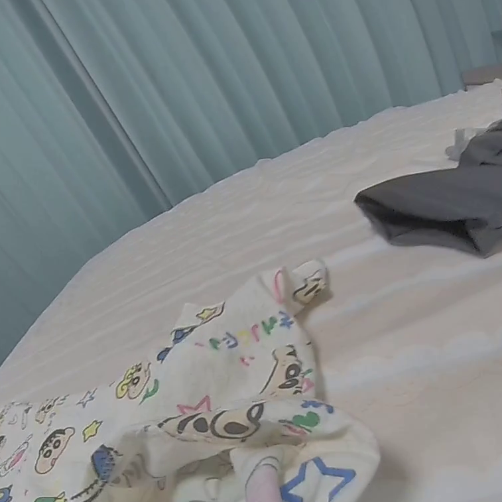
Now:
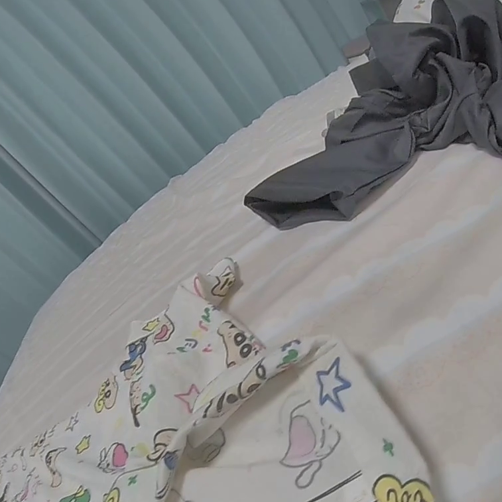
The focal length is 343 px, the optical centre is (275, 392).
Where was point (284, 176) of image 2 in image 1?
[410, 183]
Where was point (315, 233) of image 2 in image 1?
[439, 261]
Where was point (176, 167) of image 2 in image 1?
[267, 150]
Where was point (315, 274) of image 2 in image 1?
[437, 314]
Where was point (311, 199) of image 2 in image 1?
[441, 219]
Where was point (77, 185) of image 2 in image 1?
[161, 144]
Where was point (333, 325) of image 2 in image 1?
[458, 394]
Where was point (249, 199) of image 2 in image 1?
[362, 198]
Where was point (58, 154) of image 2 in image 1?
[150, 108]
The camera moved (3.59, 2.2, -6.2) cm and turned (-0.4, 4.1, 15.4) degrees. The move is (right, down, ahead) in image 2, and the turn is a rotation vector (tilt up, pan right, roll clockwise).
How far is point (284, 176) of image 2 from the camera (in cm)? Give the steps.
Match in image 1: (410, 183)
Lens distortion: too large to triangulate
Depth by eye ≈ 31.1 cm
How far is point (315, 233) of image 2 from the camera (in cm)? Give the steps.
Match in image 1: (439, 261)
Lens distortion: too large to triangulate
Depth by eye ≈ 29.4 cm
